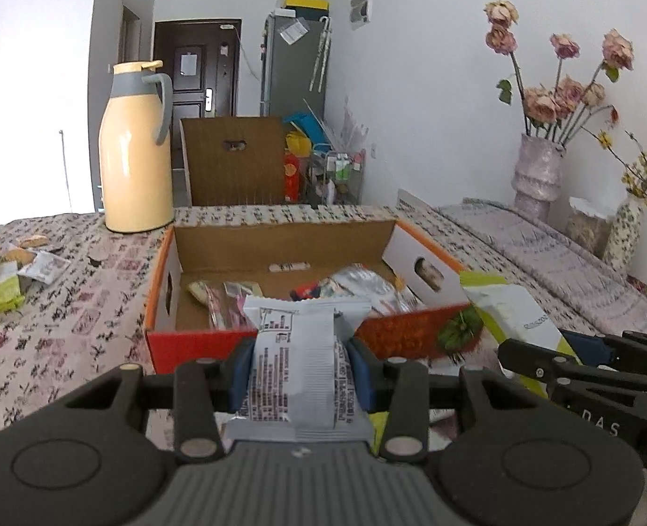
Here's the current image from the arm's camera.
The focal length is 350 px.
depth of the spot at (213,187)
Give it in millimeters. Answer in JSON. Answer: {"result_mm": 1195}
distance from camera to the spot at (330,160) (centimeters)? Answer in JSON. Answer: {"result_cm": 213.7}
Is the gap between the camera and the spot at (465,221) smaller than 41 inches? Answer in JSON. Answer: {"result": true}
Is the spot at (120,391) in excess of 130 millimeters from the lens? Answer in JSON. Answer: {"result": false}
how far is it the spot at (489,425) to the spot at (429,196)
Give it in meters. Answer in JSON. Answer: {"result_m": 1.531}
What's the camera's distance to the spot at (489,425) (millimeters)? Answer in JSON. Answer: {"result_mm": 63}
